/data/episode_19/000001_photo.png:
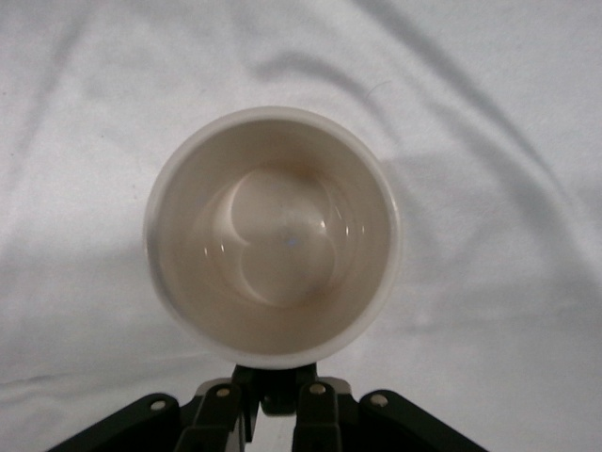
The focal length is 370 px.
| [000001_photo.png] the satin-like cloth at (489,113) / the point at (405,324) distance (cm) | 16.2 |
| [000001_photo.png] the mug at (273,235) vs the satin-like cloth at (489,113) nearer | mug |
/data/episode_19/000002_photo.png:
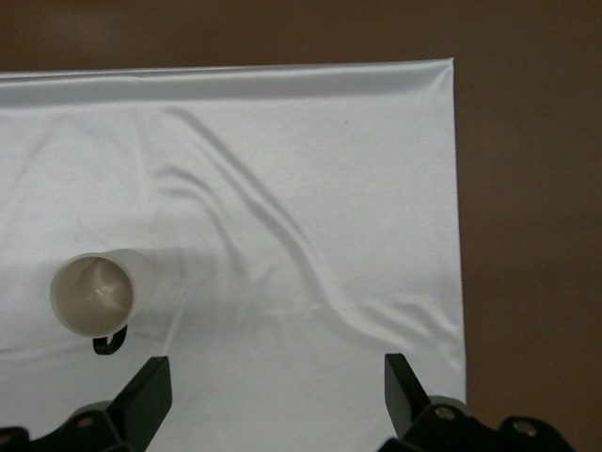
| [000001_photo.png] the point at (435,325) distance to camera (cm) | 26.9 |
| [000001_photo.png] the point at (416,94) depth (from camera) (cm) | 25.5 |
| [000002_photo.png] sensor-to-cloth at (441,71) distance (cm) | 49.0 |
